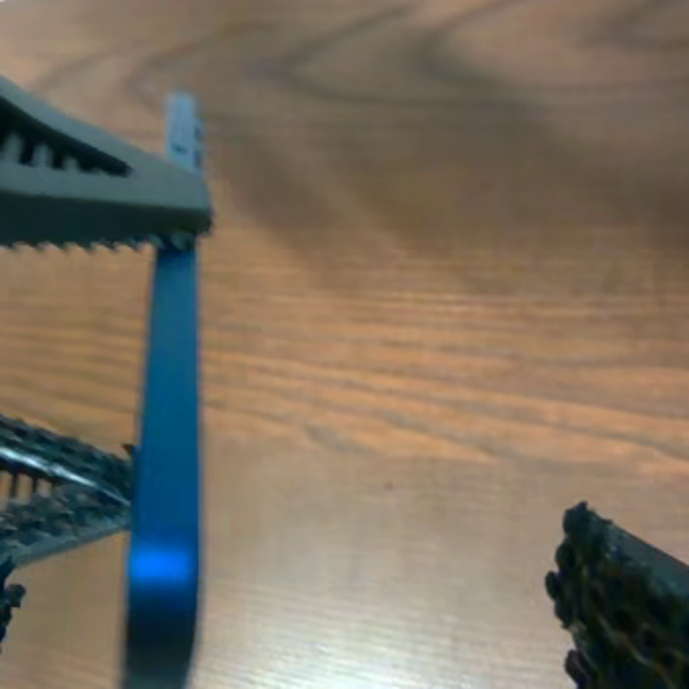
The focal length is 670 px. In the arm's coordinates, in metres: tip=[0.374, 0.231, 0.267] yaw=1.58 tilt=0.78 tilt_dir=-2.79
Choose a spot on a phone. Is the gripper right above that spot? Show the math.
Phone: at (160, 458)
Spot straight below the gripper: (254, 596)
Error right in the image ≈ -0.001 m
Error up in the image ≈ 0.015 m
Image right, in the arm's axes = (cos(yaw), sin(yaw)) = (cos(1.58), sin(1.58)) = (-0.009, 1.000)
Image up, in the arm's axes = (-sin(yaw), cos(yaw)) = (-1.000, -0.009)
Move = error right × image right + error up × image up = -0.001 × (-0.009, 1.000) + 0.015 × (-1.000, -0.009) = (-0.015, -0.001) m
Target = tip + move = (0.374, 0.231) + (-0.015, -0.001) = (0.359, 0.230) m
Distance to move = √((-0.015)² + (-0.001)²) = 0.015 m
Lined up (within 0.02 m)? 0.015 < 0.02, so yes
